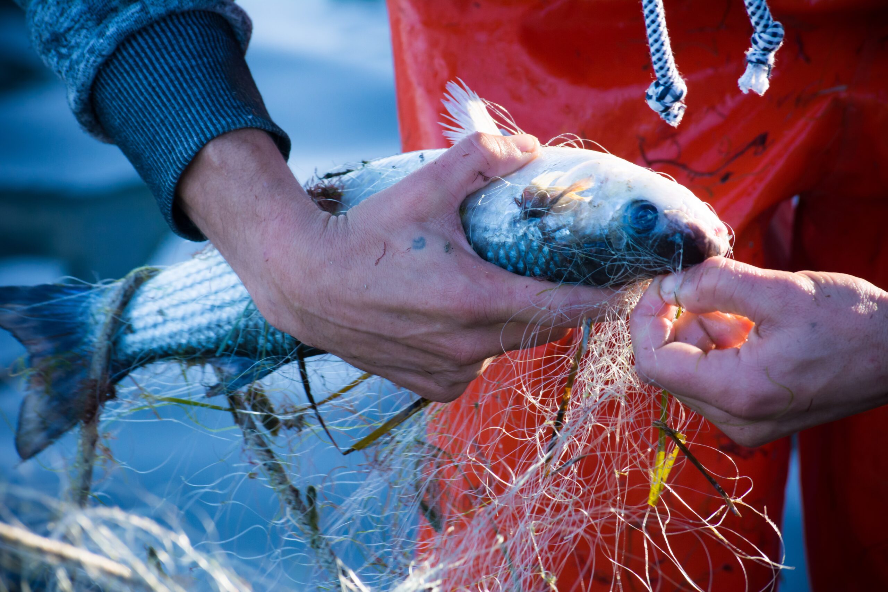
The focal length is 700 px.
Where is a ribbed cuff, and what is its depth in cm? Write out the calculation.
Location: (178, 100)
Edge pixels: (167, 221), (197, 11)
Span in the image = sqrt((197 - 167)^2 + (221 - 11)^2) = 212 px
Actual span: about 8.8 cm
Depth = focal length * actual span / span in the image = 700 * 8.8 / 212 = 29.1 cm
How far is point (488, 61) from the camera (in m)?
0.385
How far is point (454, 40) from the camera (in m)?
0.391
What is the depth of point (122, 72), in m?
0.291
